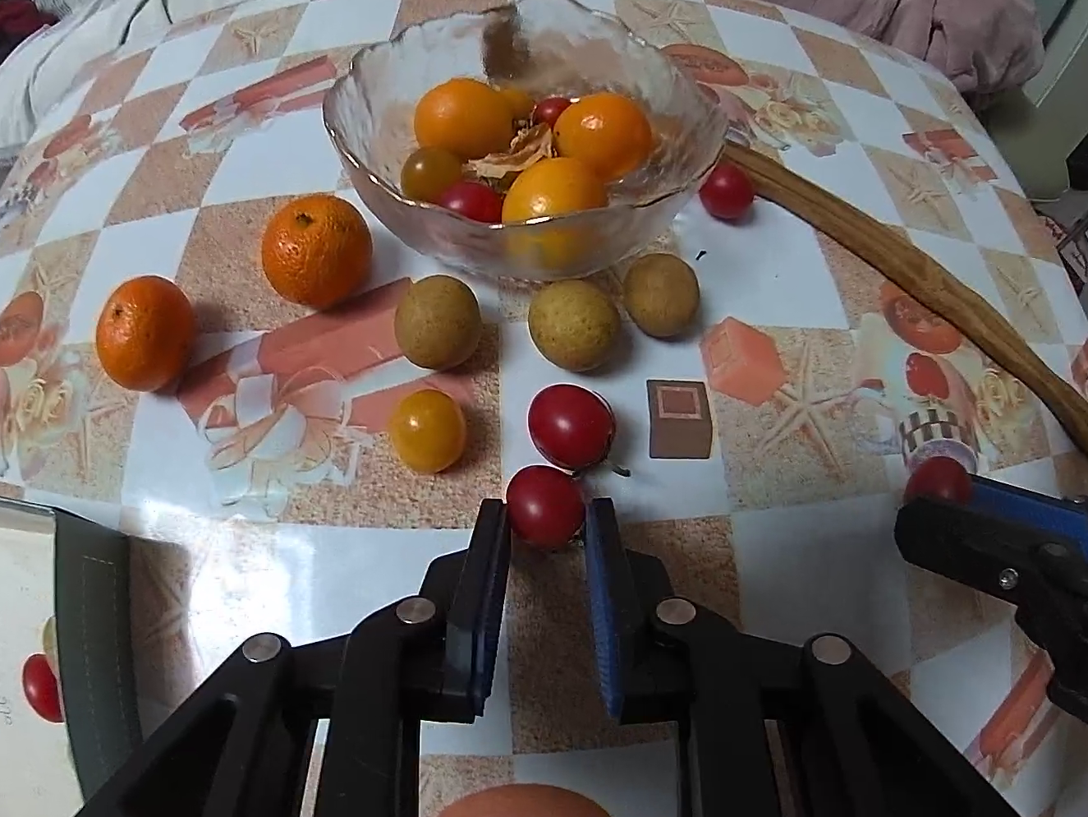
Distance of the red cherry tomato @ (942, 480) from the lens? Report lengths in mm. 104 mm
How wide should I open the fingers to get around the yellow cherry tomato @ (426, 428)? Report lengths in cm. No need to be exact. 2 cm
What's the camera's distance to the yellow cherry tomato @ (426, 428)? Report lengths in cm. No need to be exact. 13 cm
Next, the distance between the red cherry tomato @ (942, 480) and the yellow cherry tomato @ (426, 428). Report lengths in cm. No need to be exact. 14 cm
